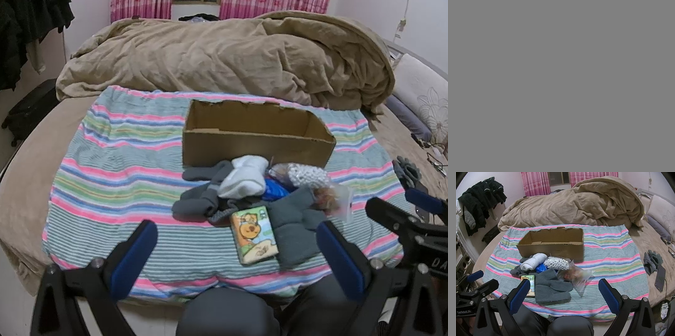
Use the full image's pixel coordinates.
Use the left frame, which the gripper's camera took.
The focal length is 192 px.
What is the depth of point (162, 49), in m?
0.483
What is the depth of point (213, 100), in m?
0.461
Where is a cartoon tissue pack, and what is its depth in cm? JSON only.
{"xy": [254, 236], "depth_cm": 21.7}
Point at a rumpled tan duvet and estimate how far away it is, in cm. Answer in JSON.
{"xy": [231, 58], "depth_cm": 47.1}
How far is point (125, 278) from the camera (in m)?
0.067
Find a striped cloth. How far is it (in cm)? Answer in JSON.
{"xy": [112, 166], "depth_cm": 29.6}
